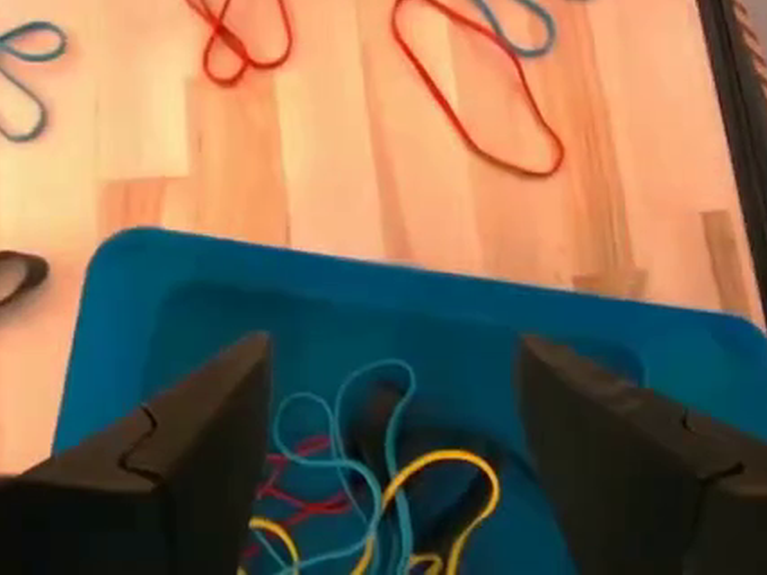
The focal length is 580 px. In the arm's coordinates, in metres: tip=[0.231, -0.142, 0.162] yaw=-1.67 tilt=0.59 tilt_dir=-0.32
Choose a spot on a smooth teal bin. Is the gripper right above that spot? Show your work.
Smooth teal bin: at (214, 290)
Spot straight below the gripper: (315, 375)
Error right in the picture ~ -0.047 m
Error up in the picture ~ 0.038 m
Picture right, in the arm's axes = (cos(yaw), sin(yaw)) = (cos(-1.67), sin(-1.67)) = (-0.099, -0.995)
Picture up, in the arm's axes = (-sin(yaw), cos(yaw)) = (0.995, -0.099)
Move = error right * picture right + error up * picture up = -0.047 * (-0.099, -0.995) + 0.038 * (0.995, -0.099) = (0.042, 0.043) m
New position = tip + move = (0.231, -0.142) + (0.042, 0.043) = (0.273, -0.099) m
Length of the move = sqrt(0.042**2 + 0.043**2) = 0.060 m
Lined up (within 0.02 m)? 0.060 >= 0.02, so no
